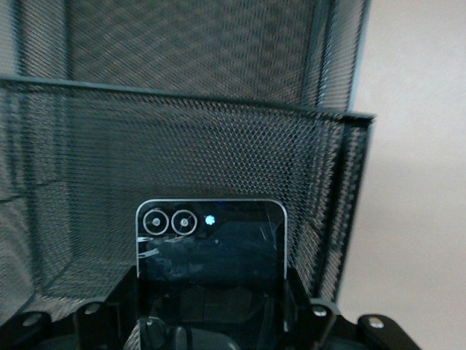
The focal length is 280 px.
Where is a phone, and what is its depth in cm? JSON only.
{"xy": [212, 254], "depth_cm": 13.5}
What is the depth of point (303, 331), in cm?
9.7
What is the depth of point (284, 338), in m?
0.088
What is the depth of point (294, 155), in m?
0.295
